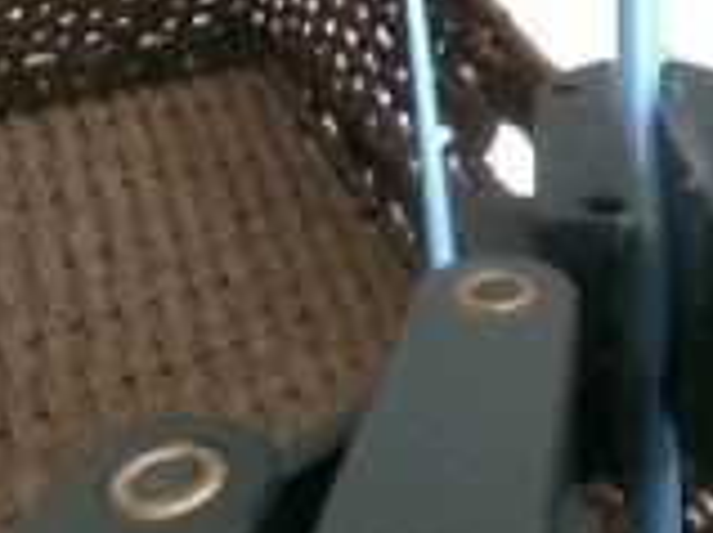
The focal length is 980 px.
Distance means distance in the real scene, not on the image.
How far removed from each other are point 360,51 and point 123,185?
3.79 inches

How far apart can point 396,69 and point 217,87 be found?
96 millimetres

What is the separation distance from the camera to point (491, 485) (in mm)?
59

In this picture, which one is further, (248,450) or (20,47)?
(20,47)

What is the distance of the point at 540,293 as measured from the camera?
0.077m

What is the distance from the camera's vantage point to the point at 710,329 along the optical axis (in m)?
0.085

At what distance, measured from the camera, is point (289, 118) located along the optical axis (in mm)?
406

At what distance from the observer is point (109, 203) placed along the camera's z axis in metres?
0.360

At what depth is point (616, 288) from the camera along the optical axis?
8.6cm

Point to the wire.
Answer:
(643, 33)

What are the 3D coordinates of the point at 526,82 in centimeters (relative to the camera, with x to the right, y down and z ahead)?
(5.2, -5.6, 29.1)

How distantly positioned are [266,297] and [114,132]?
0.301 ft

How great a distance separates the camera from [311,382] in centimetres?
32.5

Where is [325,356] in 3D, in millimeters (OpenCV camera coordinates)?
(-9, 29, 333)

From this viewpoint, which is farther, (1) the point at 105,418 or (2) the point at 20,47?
(2) the point at 20,47

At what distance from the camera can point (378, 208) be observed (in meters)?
0.377

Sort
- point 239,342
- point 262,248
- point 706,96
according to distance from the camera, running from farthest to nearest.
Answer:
point 262,248
point 239,342
point 706,96

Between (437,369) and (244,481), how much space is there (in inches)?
0.58
